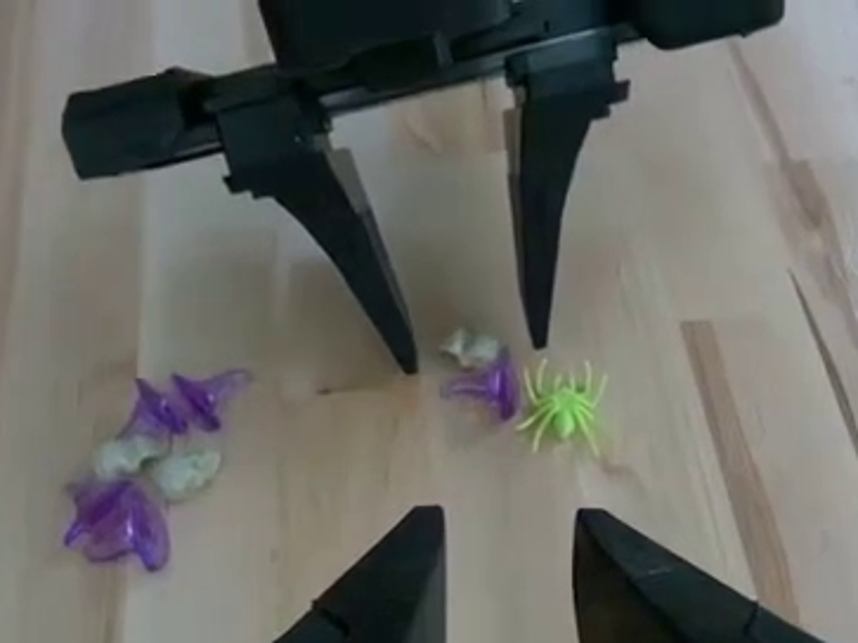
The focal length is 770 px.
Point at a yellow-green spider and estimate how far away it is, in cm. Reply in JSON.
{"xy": [561, 403], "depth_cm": 23.9}
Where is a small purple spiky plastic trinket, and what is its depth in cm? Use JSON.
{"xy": [119, 528], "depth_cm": 21.7}
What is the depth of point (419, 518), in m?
0.101
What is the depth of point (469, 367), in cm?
24.5
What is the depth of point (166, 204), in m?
0.272
